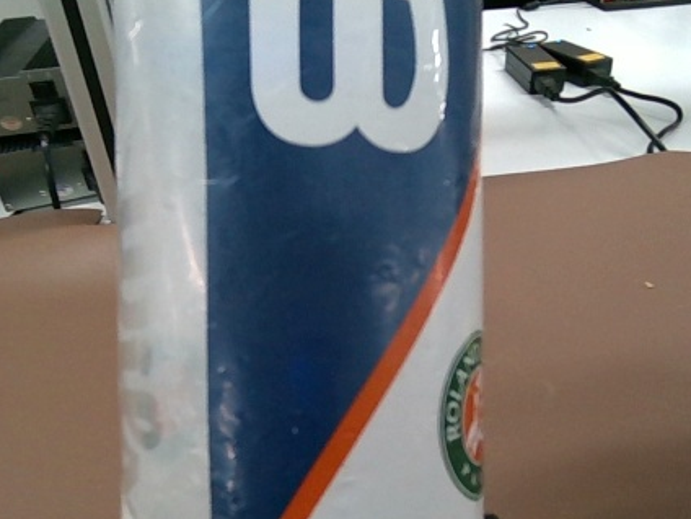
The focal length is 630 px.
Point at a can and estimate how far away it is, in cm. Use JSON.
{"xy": [299, 217], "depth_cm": 9.2}
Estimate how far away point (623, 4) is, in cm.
109.3
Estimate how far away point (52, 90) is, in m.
0.556
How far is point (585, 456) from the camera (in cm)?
32.5
